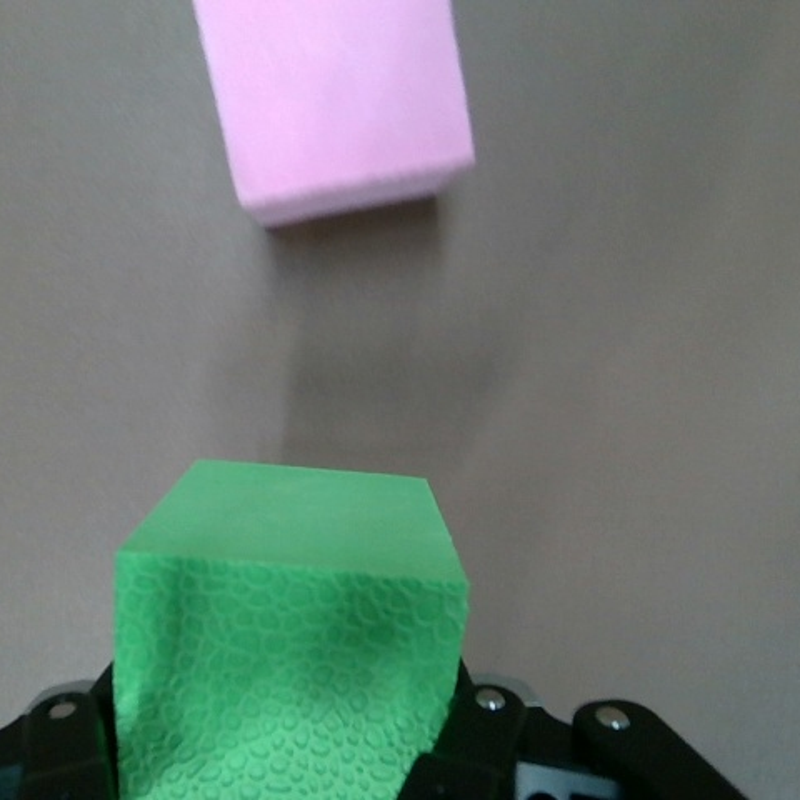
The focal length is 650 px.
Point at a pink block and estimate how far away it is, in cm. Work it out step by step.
Location: (335, 100)
Endpoints: (219, 116), (460, 75)
Apparent span = √((460 − 219)² + (116 − 75)²) = 244 px
Actual span ≈ 5.9 cm
Depth = focal length × actual span / apparent span = 650 × 5.9 / 244 = 15.7 cm
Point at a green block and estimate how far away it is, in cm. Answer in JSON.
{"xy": [284, 640], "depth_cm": 10.2}
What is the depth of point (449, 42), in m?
0.152
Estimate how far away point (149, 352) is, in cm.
22.2
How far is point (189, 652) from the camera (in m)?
0.103
